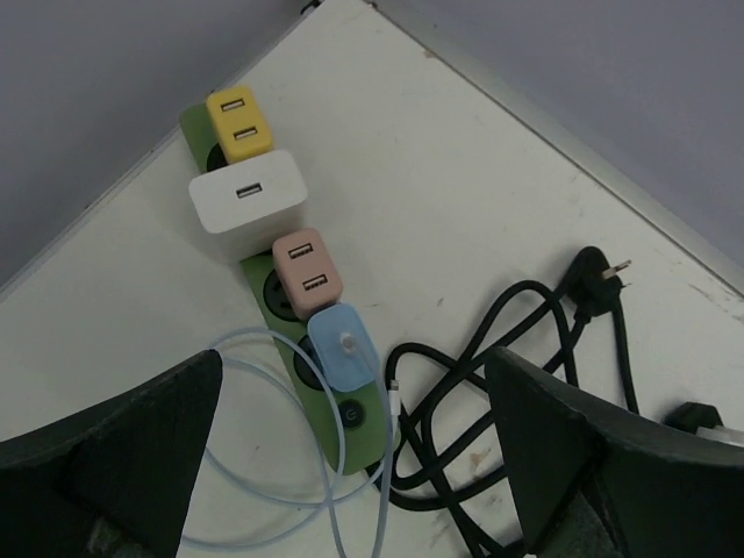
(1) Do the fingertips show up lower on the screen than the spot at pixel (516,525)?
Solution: No.
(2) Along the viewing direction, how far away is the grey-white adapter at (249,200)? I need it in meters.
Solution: Approximately 0.223 meters.
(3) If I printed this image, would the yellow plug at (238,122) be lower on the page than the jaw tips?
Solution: No.
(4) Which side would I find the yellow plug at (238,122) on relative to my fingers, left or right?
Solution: Left.
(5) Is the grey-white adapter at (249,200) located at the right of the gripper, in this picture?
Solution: No.
